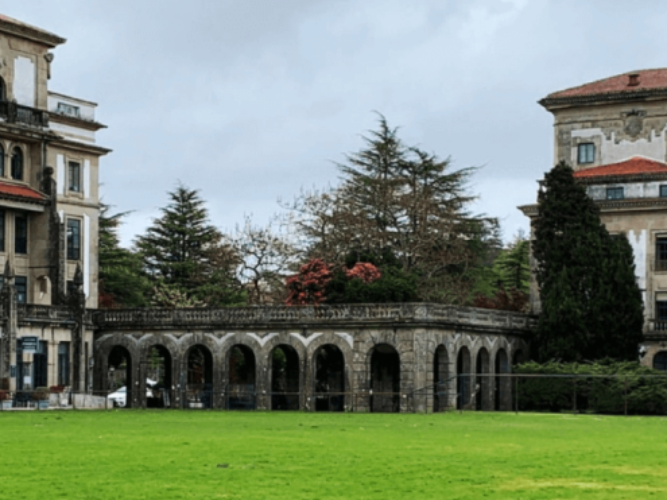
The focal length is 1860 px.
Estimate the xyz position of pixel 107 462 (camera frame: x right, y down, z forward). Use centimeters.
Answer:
(-389, 367, 3186)

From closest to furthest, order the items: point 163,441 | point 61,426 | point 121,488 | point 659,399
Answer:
1. point 121,488
2. point 163,441
3. point 61,426
4. point 659,399

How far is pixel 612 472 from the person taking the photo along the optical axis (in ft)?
102

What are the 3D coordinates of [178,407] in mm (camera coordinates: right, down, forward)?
(-6630, 6752, 79374)

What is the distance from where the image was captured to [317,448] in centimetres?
3798

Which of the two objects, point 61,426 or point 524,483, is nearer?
point 524,483

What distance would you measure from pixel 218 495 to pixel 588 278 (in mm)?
56597

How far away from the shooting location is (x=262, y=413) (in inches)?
2759

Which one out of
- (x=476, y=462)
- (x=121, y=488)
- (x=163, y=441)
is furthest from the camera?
(x=163, y=441)

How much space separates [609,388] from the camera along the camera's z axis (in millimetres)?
73547

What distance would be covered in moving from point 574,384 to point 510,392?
26.2 feet

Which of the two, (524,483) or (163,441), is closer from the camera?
(524,483)

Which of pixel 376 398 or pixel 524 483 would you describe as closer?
pixel 524 483

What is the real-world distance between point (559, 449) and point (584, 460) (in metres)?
3.83

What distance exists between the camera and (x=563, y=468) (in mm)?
31880

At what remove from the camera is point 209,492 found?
25799 mm

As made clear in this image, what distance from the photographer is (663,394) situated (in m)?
72.8

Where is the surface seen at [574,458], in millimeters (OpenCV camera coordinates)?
(4461, 3870, 34759)

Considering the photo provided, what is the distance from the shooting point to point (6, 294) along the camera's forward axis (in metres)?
76.7

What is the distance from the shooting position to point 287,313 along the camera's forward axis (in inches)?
3129

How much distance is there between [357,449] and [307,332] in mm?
41600

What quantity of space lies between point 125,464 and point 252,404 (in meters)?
48.0

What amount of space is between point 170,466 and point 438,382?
46.8 meters
